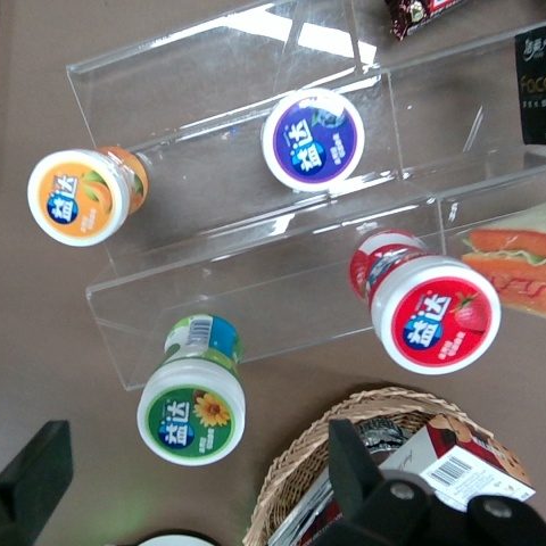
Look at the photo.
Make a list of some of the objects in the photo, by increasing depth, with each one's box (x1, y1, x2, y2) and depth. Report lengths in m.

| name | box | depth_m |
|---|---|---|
| red and white box | [380, 414, 535, 512] | 0.348 |
| dark snack wrapper | [356, 417, 410, 464] | 0.406 |
| wicker basket | [243, 387, 494, 546] | 0.463 |

